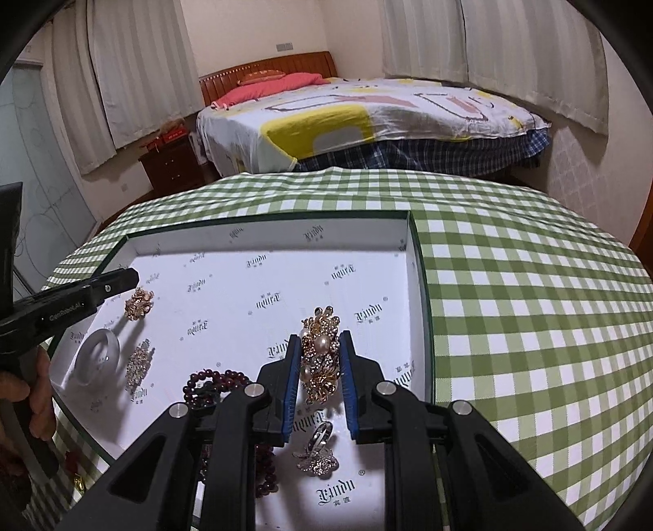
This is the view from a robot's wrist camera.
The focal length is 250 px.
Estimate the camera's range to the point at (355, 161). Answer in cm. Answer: Around 45.5 centimetres.
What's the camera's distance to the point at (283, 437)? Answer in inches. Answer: Around 2.5 inches.
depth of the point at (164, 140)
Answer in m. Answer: Around 1.547 metres.
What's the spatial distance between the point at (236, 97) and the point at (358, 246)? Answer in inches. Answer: Around 78.4 inches.
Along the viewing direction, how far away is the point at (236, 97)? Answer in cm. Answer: Around 147.2 centimetres.
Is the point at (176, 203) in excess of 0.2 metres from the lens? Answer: Yes.
